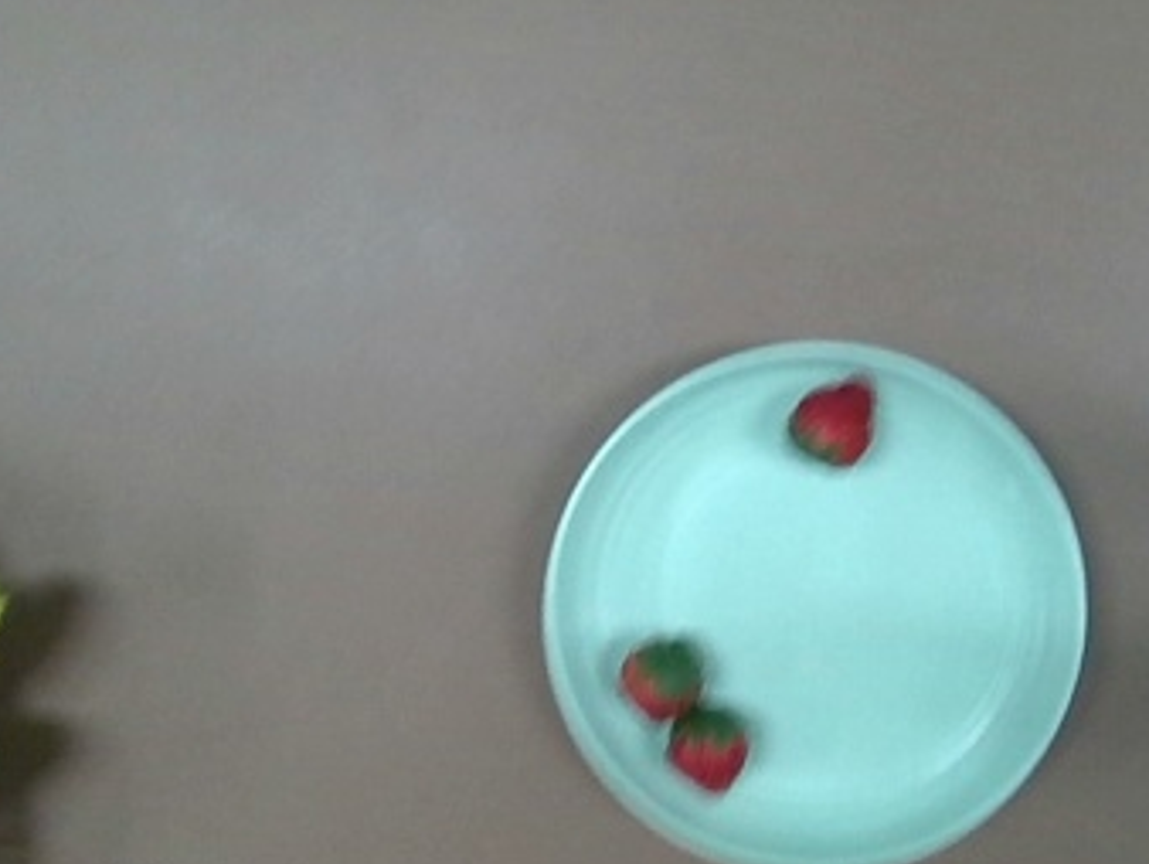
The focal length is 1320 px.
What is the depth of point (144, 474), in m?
0.53
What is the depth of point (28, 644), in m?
0.54
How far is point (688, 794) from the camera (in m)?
0.51
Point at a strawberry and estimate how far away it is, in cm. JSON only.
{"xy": [708, 746], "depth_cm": 49.2}
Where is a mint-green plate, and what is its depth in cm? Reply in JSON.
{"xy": [888, 610], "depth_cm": 50.6}
